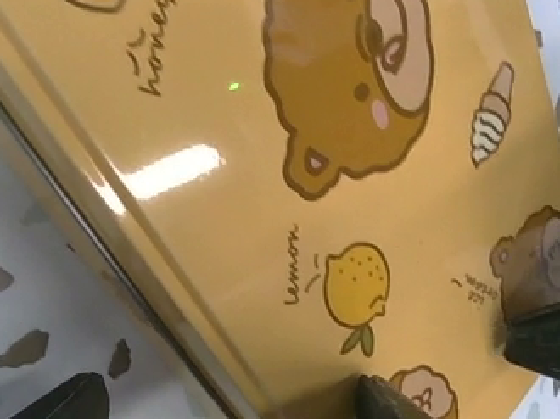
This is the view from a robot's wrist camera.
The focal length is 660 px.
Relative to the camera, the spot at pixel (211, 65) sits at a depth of 0.11 meters.
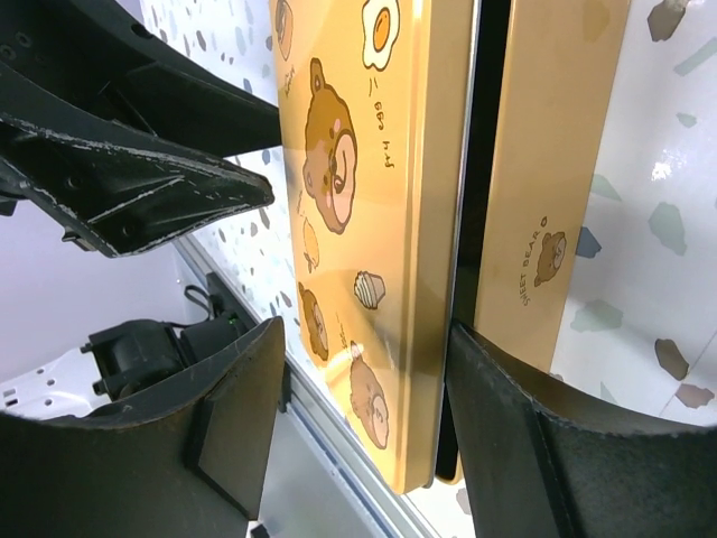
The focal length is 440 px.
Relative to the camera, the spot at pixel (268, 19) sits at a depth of 0.28 meters.
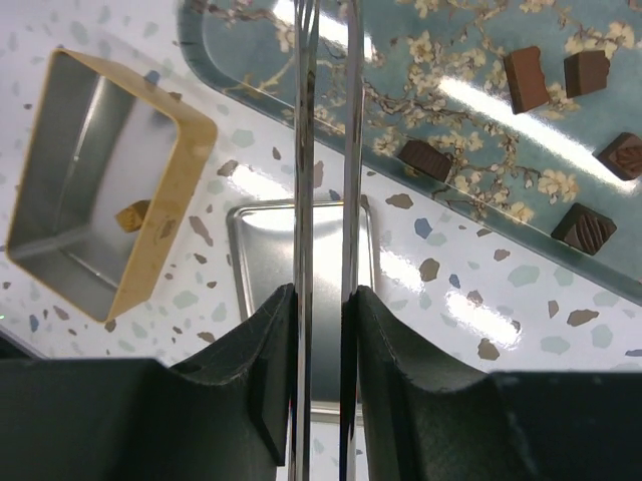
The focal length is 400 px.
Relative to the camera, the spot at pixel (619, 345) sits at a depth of 0.28 meters.
